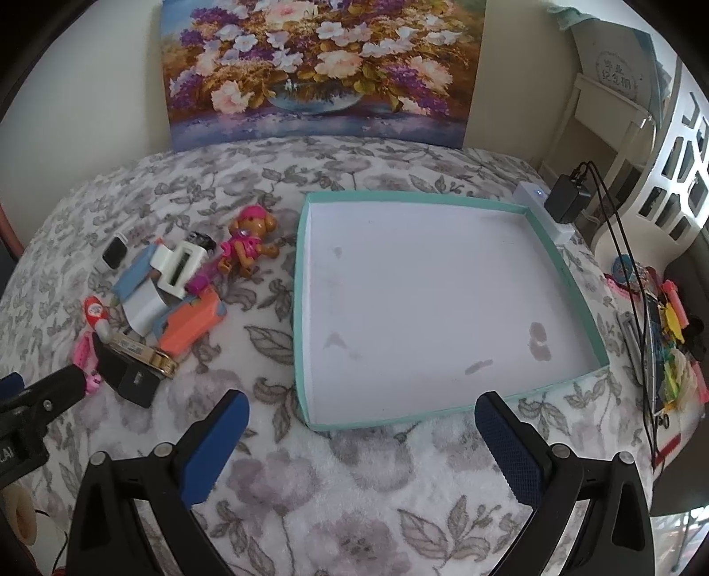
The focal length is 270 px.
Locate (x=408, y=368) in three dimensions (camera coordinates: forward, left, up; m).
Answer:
(0.207, -0.039, -0.044)

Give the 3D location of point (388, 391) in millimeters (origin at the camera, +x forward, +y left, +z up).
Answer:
(197, -22, -59)

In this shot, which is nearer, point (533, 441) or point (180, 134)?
point (533, 441)

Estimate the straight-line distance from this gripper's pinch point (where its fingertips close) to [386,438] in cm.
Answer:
7.7

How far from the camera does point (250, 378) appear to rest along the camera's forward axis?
0.644 ft

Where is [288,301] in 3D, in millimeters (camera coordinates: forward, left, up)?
(235, 63, 9)

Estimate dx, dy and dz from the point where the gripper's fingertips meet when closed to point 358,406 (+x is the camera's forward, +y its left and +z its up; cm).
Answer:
(6.1, 0.2, -3.2)

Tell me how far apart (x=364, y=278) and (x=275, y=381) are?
12.0 centimetres

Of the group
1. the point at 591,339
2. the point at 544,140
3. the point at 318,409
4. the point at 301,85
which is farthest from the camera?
the point at 544,140

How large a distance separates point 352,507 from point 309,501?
30 mm

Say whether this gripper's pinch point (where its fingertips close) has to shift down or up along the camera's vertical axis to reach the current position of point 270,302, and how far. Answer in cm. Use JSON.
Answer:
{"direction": "up", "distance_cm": 4.5}

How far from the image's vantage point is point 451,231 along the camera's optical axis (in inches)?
11.55

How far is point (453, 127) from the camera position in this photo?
399 millimetres

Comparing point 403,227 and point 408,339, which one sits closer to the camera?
point 408,339

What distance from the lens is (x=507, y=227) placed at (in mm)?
311

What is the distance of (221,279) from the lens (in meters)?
0.242

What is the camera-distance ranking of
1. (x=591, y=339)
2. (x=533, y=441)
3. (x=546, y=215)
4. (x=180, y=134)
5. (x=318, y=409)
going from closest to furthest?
(x=533, y=441) < (x=318, y=409) < (x=591, y=339) < (x=546, y=215) < (x=180, y=134)

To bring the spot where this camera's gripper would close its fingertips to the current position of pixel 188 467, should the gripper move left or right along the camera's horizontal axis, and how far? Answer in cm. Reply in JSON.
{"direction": "left", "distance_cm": 4.9}

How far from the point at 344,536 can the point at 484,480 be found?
111 mm

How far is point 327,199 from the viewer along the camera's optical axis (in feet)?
0.906

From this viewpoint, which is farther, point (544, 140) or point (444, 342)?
point (544, 140)

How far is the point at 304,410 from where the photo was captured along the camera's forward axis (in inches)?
6.23

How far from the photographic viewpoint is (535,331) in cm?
23.1

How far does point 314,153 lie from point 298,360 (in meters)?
0.350

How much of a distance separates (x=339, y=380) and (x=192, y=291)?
145 millimetres

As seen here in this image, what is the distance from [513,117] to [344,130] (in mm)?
378

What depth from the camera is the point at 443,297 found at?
24.4cm
